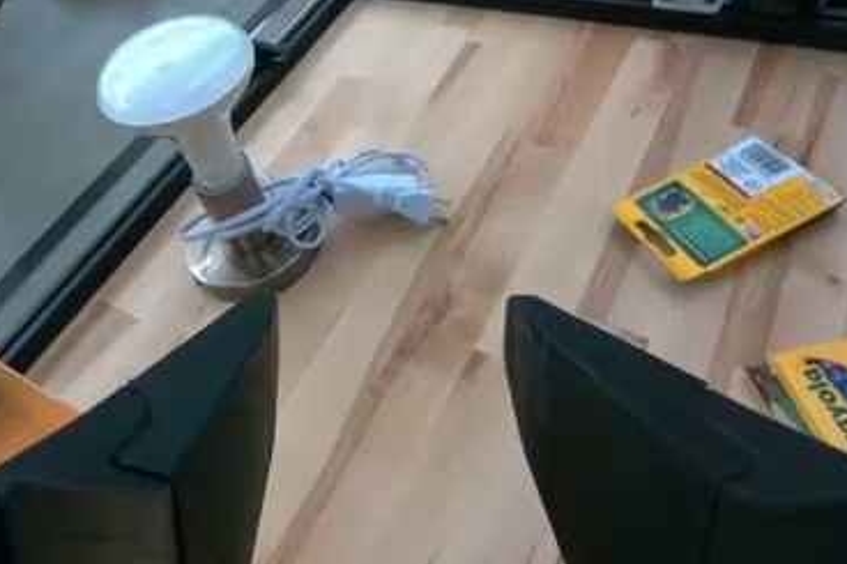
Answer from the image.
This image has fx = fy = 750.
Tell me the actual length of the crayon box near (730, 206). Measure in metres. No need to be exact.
approximately 0.11 m
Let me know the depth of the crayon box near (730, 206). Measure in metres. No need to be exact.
approximately 0.45 m
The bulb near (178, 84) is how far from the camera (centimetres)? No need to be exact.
approximately 42 cm
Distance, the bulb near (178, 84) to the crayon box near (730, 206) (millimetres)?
approximately 339 mm
